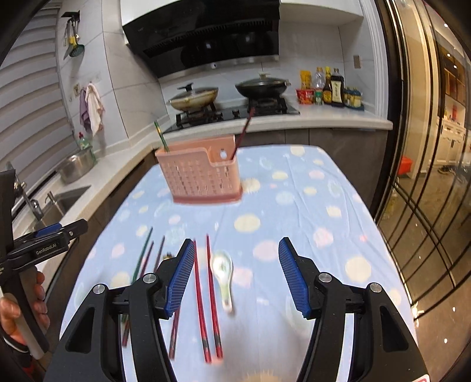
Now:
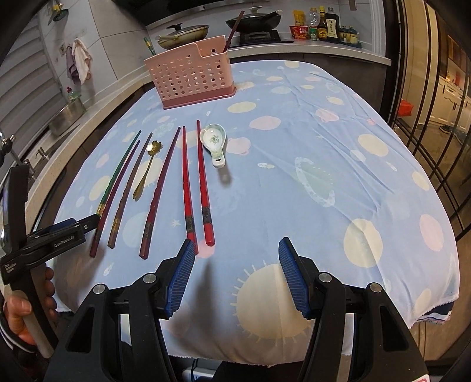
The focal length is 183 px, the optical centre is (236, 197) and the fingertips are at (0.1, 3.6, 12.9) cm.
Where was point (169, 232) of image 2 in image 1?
[189, 347]
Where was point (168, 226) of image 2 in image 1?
[188, 342]
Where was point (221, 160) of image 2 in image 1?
[229, 304]
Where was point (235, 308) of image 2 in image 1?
out of view
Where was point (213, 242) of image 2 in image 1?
[222, 357]
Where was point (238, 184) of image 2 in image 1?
[241, 316]
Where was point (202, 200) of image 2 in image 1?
[213, 327]
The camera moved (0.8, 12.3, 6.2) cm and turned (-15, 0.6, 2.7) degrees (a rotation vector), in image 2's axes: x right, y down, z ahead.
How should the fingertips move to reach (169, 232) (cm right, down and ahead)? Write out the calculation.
Same point in image 1: (189, 347)
Lens distortion: too large to triangulate
Estimated depth ~ 17.4 cm
Right of the camera ~ -6.8 cm
Down from the camera ~ 3.6 cm
Offset = (right, down, depth) - fingertips = (-6.8, 3.6, 17.4) - (0.1, 3.6, 12.9) = (-6.9, 0.0, 4.5) cm
Would closing now pinch that exact spot? no
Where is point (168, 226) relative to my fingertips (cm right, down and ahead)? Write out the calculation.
Same point in image 1: (188, 342)
Lens distortion: too large to triangulate
Estimated depth ~ 17.9 cm
Right of the camera ~ -7.1 cm
Down from the camera ~ 3.1 cm
Offset = (right, down, depth) - fingertips = (-7.1, 3.1, 17.9) - (0.1, 3.6, 12.9) = (-7.2, -0.5, 5.0) cm
Would closing now pinch that exact spot? no
